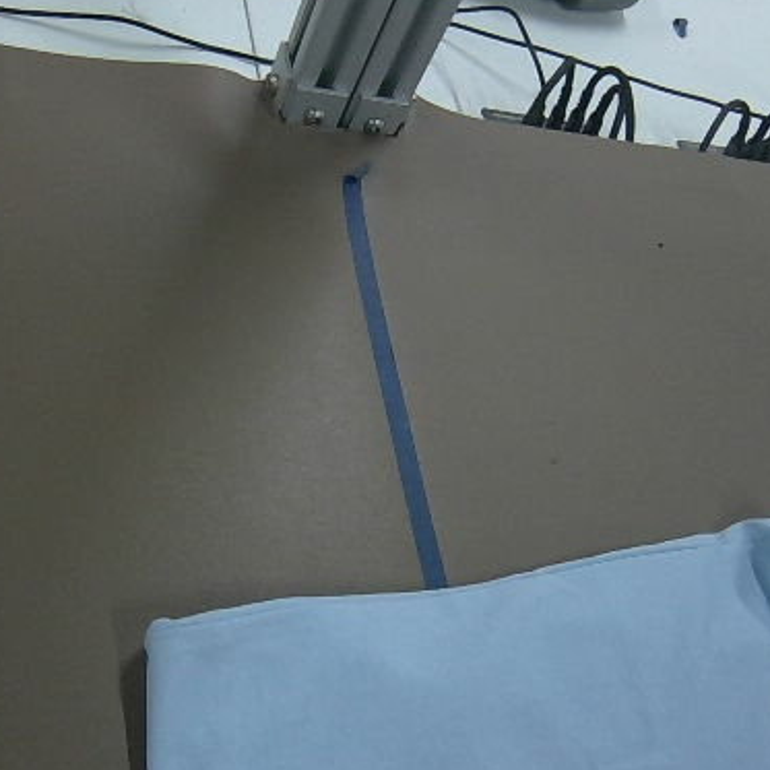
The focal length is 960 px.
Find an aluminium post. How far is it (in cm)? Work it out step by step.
Pixel: (356, 50)
Edge pixels: (297, 11), (426, 66)
Span in the image = √((426 - 297)² + (66 - 11)²) = 140 px
Actual span ≈ 6.6 cm
Distance = focal length · actual span / span in the image = 960 · 6.6 / 140 = 45.3 cm
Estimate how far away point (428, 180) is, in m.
0.497
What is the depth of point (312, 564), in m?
0.375
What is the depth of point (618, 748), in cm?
38.0
